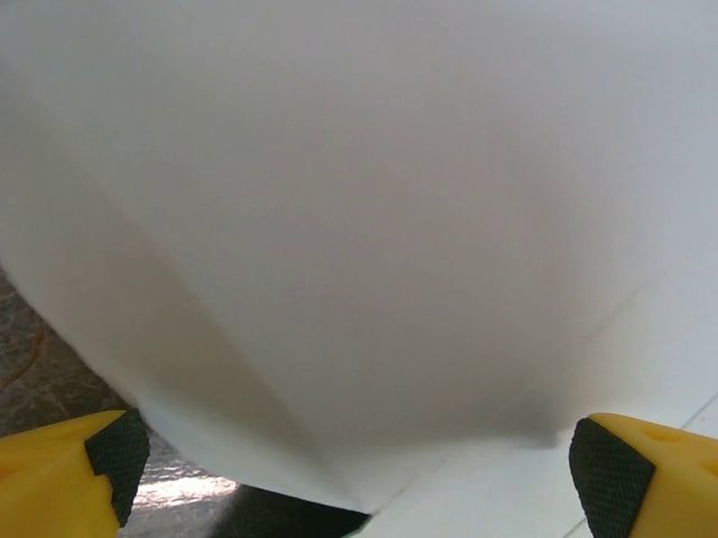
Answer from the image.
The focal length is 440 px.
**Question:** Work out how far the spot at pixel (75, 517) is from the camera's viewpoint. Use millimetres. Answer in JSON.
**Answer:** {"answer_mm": 73}

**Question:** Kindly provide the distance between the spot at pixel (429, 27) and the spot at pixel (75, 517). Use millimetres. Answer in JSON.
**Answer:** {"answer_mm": 119}

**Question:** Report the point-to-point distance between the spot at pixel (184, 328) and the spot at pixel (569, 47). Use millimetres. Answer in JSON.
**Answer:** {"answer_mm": 117}

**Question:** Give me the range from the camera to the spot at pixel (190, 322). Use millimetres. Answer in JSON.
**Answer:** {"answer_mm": 96}

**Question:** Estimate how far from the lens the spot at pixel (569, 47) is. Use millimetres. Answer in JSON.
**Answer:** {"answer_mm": 112}

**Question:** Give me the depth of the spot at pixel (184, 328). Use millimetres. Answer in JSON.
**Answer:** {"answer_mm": 96}

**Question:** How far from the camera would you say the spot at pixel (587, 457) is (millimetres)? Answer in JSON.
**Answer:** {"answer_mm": 88}

